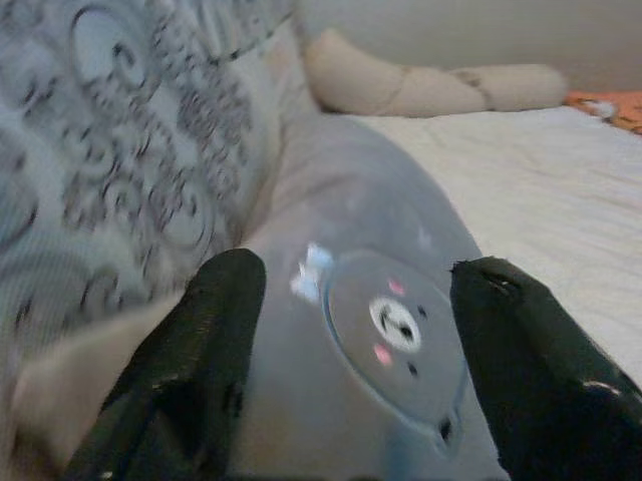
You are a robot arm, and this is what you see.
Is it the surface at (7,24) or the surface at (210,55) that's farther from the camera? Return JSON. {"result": "surface at (210,55)"}
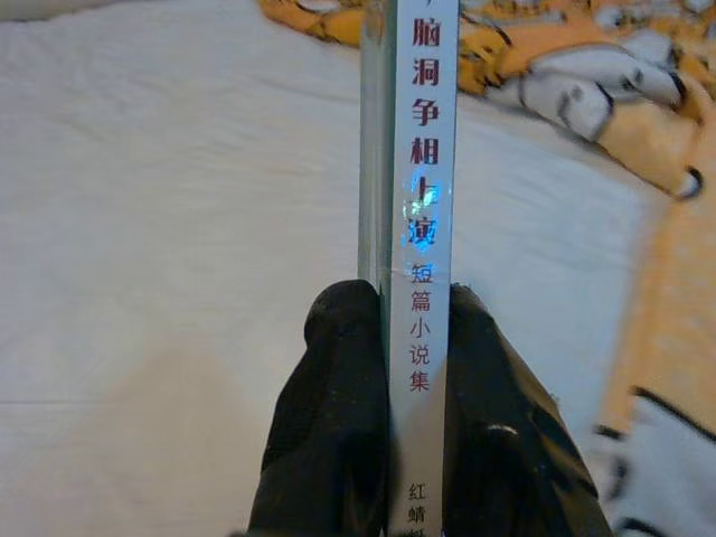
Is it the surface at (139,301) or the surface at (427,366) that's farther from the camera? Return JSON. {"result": "surface at (139,301)"}
